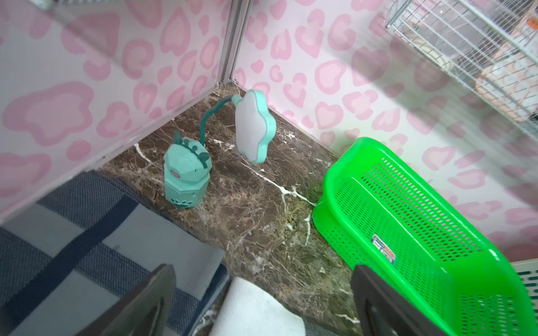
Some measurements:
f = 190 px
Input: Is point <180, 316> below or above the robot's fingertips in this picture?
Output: Below.
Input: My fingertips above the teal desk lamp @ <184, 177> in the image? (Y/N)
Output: N.
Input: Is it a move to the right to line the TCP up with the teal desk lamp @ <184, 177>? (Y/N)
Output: N.
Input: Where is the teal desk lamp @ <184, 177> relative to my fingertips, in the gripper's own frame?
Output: 0.098 metres left, 0.027 metres down, 0.140 metres forward.
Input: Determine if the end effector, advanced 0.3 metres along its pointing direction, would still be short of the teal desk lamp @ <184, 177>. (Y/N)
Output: N.
